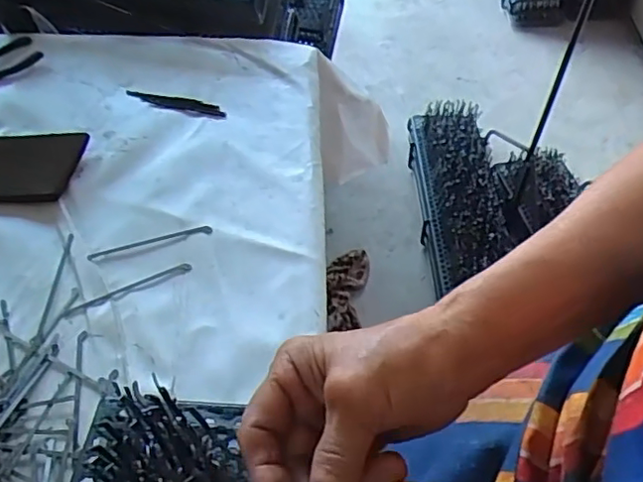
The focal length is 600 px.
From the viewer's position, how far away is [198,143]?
62.5 centimetres

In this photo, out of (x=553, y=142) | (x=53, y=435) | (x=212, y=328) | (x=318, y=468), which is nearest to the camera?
(x=318, y=468)

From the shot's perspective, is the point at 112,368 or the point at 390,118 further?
the point at 390,118

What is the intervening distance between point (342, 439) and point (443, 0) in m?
1.810

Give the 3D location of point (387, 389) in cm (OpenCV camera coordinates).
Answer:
(3.0, 6.7, 27.0)

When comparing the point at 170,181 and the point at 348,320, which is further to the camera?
the point at 348,320

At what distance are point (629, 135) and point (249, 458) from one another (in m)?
1.400

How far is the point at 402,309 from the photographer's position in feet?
3.654

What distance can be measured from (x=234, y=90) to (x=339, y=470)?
501 millimetres

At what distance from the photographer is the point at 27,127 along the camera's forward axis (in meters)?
0.649

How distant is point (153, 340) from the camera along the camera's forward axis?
48.3 cm

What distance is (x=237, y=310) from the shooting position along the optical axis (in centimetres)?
49.5

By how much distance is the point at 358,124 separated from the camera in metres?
0.844

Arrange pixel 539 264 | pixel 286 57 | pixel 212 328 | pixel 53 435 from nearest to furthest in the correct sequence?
pixel 539 264 → pixel 53 435 → pixel 212 328 → pixel 286 57

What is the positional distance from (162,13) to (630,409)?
686 millimetres

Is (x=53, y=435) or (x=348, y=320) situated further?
(x=348, y=320)

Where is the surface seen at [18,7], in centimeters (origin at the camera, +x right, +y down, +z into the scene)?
(-38.5, -29.6, 75.8)

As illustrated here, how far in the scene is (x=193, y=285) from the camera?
1.692 ft

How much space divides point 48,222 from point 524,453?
0.456 meters

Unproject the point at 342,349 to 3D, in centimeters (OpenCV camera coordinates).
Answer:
(1.0, 5.2, 28.8)

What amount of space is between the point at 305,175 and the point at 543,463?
0.335 m

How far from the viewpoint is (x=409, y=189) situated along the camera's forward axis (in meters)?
1.311

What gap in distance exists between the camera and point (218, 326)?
48.7 cm
